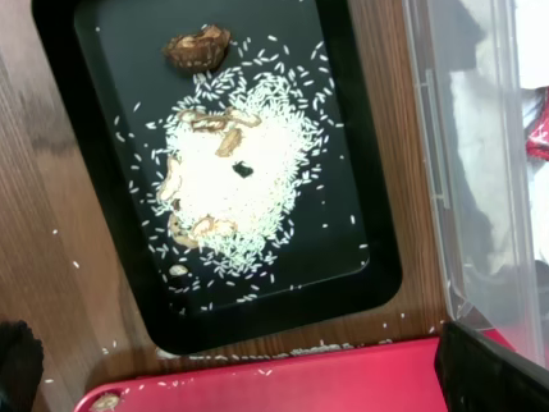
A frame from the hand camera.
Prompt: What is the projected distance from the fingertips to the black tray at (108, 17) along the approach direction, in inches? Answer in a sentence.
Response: Depth-wise, along the approach, the black tray at (108, 17) lies in front of the fingers by 9 in.

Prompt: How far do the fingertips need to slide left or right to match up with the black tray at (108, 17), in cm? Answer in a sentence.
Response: The lateral offset of the black tray at (108, 17) from the gripper fingertips is 9 cm left.

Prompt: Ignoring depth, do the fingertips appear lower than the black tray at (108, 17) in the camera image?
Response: Yes.

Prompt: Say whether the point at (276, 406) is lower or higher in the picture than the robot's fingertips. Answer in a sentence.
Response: In the picture, the point at (276, 406) appears lower than the robot's fingertips.

